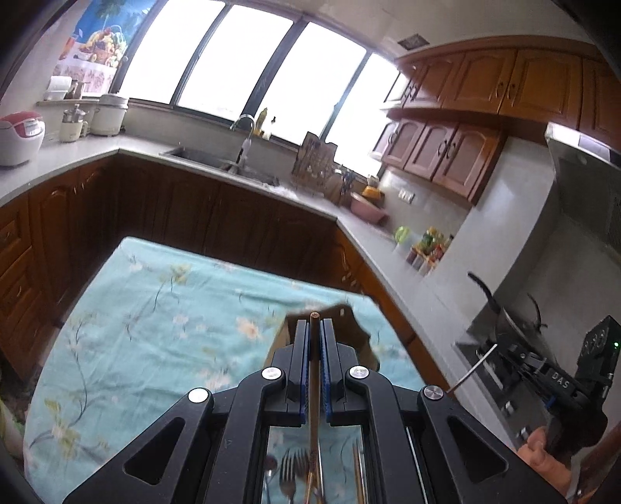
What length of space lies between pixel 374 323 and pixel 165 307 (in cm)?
54.8

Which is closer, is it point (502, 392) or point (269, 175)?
point (502, 392)

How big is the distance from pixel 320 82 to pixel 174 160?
4.386ft

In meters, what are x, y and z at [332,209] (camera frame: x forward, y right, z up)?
(1.559, 0.125, 0.375)

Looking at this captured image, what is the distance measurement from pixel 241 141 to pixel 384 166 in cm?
129.5

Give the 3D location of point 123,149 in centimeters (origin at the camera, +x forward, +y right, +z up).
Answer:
(89.3, -105.8, 64.7)

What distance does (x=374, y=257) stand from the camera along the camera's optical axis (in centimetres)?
106.0

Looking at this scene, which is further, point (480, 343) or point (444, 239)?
point (444, 239)

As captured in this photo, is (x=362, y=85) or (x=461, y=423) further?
(x=362, y=85)

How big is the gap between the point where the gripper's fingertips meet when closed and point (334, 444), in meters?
0.31

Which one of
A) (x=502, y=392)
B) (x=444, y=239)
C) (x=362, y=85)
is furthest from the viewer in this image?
(x=362, y=85)

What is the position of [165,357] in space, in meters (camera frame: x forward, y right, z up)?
(0.304, -0.235, -0.145)

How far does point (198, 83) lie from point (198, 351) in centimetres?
201.1

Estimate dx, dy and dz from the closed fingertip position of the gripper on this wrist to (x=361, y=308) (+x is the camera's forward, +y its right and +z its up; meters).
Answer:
(0.587, 0.145, -0.095)

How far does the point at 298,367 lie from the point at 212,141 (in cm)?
186.3

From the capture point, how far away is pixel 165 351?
12.39 inches

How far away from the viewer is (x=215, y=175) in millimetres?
1137

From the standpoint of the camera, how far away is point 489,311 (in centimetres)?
76.0

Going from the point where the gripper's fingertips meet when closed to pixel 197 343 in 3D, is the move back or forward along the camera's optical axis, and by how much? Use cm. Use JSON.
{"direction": "forward", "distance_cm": 23.0}

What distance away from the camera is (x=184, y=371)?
0.30 m

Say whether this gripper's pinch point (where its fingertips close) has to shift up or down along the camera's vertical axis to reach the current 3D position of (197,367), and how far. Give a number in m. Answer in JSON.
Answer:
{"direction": "down", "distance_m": 0.126}

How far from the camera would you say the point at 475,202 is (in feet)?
2.93

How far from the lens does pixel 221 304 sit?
468mm

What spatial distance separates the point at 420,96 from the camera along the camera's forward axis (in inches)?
44.62

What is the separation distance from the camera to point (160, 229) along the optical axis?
121.2 cm

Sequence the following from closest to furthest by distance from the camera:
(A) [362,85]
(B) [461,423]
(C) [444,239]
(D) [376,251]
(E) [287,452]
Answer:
(B) [461,423] → (E) [287,452] → (D) [376,251] → (C) [444,239] → (A) [362,85]

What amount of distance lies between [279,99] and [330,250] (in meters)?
1.30
